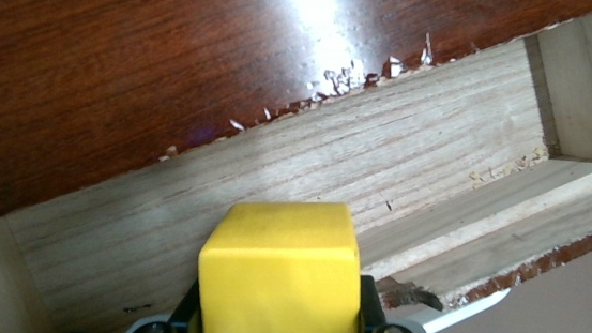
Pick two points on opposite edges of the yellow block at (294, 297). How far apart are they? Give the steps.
Real size ~ 5.0 cm
Endpoints: (201, 297), (359, 297)
Size in pixels = 359 - 201 = 158 px
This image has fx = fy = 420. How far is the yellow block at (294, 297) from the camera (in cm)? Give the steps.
Depth = focal length * real size / size in pixels = 420 * 5.0 / 158 = 13.3 cm
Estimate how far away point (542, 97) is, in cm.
25.3
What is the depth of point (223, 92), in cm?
12.9
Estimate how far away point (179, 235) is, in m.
0.21
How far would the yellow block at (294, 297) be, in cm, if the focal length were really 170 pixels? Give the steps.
Depth = focal length * real size / size in pixels = 170 * 5.0 / 158 = 5.4 cm
